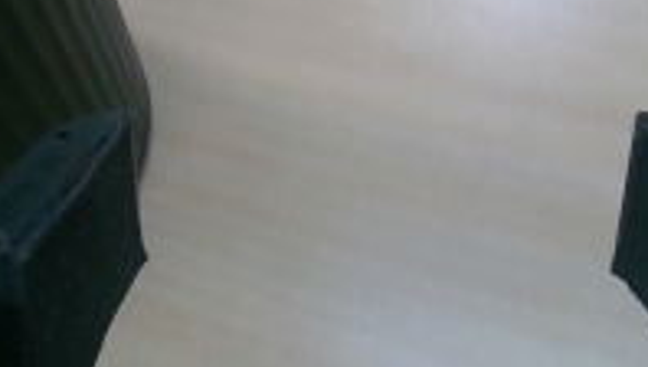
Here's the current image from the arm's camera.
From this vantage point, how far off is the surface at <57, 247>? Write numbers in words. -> seventy millimetres
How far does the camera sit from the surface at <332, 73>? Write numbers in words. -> two hundred sixty-eight millimetres
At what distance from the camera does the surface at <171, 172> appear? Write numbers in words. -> two hundred fifty-four millimetres
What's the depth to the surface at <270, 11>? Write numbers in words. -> two hundred eighty-nine millimetres
